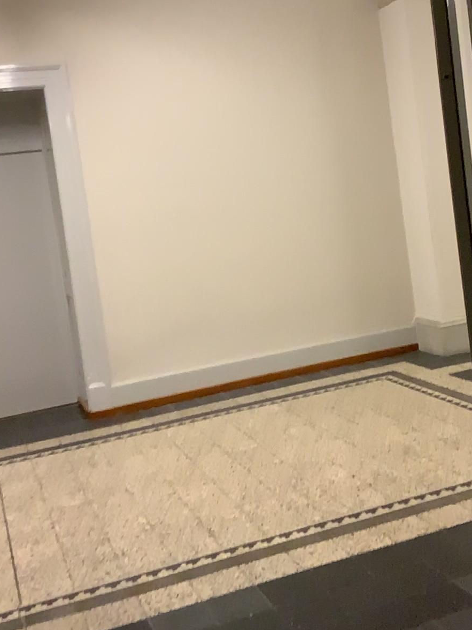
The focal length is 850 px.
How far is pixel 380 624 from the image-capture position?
9.26 feet

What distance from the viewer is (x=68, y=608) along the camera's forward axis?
3296 mm

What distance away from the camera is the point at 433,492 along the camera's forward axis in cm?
387

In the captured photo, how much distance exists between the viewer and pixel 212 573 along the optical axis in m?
3.42

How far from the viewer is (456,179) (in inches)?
95.5

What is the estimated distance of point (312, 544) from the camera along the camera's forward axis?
3.55m

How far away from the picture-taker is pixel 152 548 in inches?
147

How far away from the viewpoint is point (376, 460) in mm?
4389
